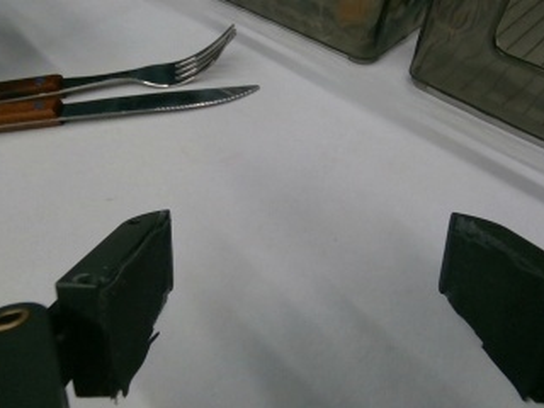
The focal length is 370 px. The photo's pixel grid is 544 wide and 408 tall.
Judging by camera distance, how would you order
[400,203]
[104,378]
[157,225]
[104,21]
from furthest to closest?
1. [104,21]
2. [400,203]
3. [157,225]
4. [104,378]

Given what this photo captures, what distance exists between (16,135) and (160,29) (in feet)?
0.385

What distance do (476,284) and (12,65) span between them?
0.287m

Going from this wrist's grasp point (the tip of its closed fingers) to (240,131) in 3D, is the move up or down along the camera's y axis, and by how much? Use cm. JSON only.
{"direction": "up", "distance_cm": 4.5}

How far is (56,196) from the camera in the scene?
0.168 meters

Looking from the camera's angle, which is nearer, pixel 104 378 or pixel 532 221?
pixel 104 378

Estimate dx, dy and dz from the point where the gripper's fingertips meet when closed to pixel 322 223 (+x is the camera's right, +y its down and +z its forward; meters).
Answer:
(0.012, -0.001, 0.038)

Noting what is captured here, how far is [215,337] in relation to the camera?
0.412 ft

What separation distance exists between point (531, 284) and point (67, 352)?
84 millimetres

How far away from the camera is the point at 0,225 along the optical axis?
160 millimetres

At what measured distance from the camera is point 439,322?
0.124 m

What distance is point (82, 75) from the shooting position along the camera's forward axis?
0.737 feet

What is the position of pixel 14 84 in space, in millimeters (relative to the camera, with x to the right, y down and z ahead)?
(-146, -68, 206)

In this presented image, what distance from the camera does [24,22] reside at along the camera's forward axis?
0.272 meters

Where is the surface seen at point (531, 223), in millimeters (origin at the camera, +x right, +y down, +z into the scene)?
(101, 8, 144)

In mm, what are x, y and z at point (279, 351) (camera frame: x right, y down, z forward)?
(2, 49, 121)

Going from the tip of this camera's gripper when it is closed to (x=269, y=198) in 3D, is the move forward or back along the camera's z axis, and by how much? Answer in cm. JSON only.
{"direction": "forward", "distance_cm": 4.7}

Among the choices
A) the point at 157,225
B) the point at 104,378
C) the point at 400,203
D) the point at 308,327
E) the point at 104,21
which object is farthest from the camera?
the point at 104,21

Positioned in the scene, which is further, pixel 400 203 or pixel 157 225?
pixel 400 203

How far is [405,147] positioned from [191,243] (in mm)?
107

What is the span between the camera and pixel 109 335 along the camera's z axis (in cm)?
6.3

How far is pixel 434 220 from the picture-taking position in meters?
0.148

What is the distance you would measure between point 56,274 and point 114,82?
0.121 m

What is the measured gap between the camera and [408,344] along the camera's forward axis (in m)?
0.120

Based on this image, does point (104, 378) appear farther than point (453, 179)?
No

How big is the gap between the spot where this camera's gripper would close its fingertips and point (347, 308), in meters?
0.037

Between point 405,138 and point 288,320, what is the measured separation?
4.08 inches
